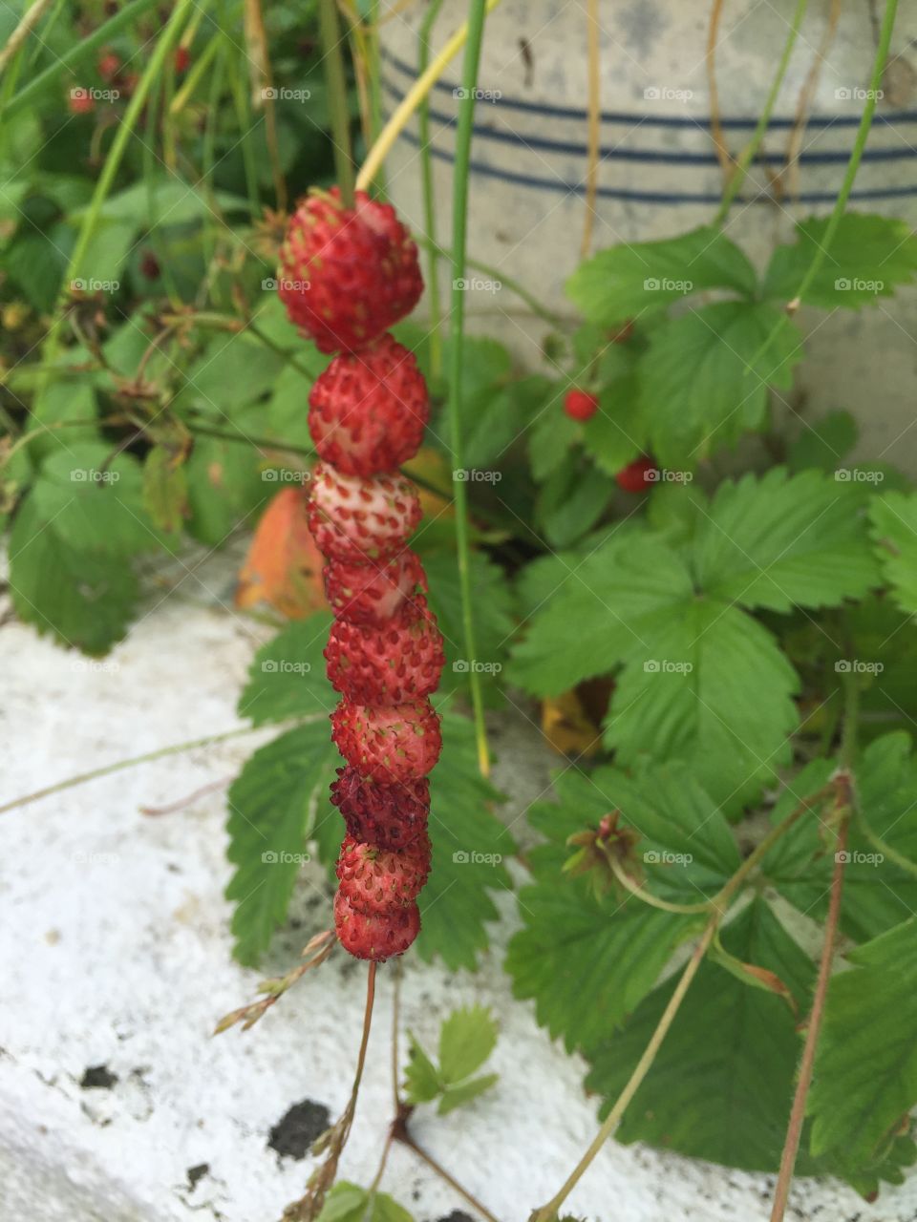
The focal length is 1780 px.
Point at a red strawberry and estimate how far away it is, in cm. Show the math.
Location: (348, 270)
Edges: (336, 187), (354, 349)
Size in pixels = sqrt((354 - 336)^2 + (349 - 187)^2) = 163 px
Physical size: about 1.5 cm
Distance = focal length * physical size / size in pixels = 1780 * 1.5 / 163 = 16.4 cm
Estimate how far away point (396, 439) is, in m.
0.17
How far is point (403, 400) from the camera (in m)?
0.17
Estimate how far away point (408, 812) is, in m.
0.20
